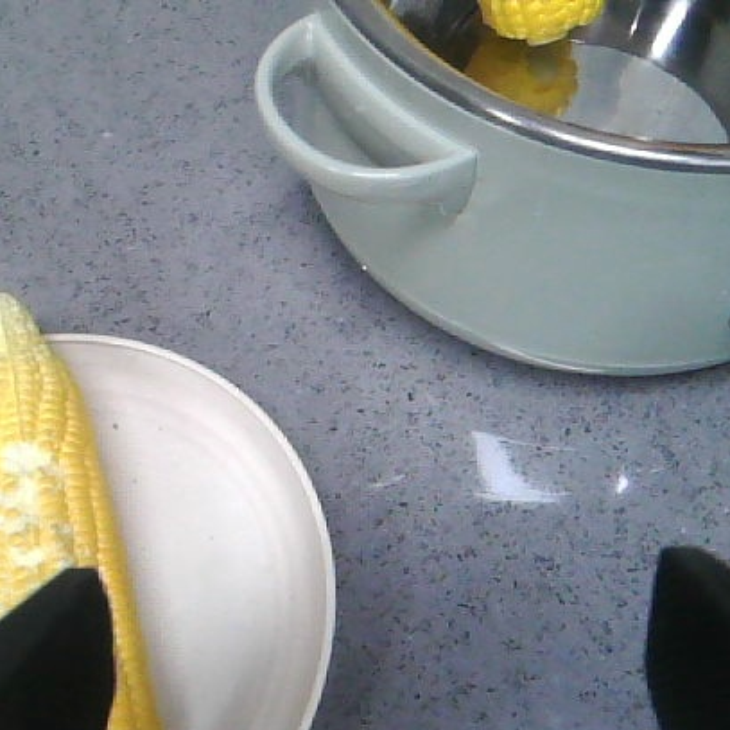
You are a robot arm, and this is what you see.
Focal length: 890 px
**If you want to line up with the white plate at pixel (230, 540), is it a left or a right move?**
left

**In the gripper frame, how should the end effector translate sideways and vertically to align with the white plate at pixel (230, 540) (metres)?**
left by 0.051, then down by 0.094

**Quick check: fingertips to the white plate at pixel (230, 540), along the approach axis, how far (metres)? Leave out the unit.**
0.174

